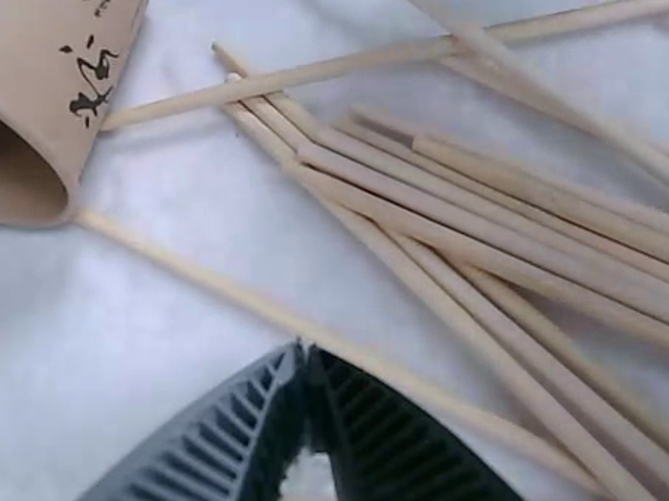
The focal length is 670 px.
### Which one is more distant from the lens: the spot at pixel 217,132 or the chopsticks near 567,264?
spot at pixel 217,132

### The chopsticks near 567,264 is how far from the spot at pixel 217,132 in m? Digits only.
0.109

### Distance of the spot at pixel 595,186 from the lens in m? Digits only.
0.170

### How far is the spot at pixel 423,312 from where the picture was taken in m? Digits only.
0.168

